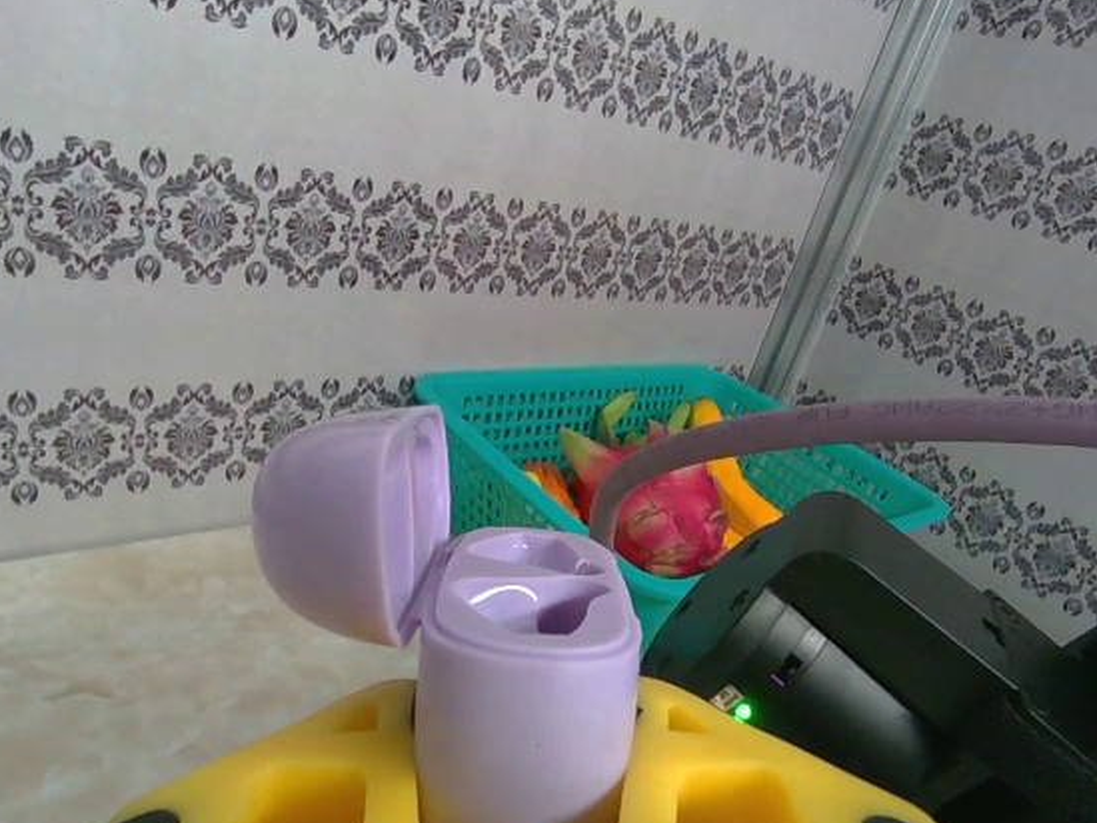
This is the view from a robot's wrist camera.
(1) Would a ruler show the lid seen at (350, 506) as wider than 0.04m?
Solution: No.
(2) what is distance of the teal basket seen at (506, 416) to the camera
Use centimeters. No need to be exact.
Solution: 61cm.
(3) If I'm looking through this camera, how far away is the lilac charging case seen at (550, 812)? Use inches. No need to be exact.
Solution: 3in.
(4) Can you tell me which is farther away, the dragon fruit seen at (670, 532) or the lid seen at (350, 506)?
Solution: The dragon fruit.
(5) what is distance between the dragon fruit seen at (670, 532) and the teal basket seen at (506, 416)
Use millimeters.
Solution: 165mm.
